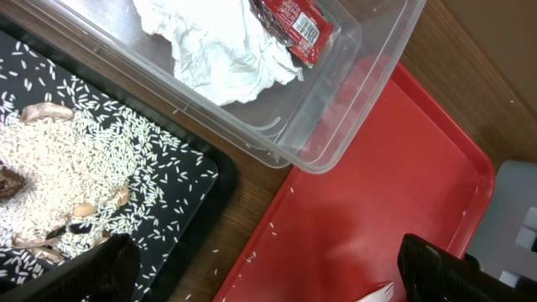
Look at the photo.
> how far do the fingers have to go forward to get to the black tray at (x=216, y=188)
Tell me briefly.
That'd be 153 millimeters.
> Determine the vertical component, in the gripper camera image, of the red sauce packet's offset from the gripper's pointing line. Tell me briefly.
Should be 63 millimeters up.
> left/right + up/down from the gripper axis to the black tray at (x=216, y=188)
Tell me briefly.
Move the gripper 50 millimeters left and 77 millimeters down.
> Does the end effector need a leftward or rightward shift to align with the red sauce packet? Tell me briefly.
Going by the photo, right.
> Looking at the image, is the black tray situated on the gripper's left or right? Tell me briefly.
I'm going with left.
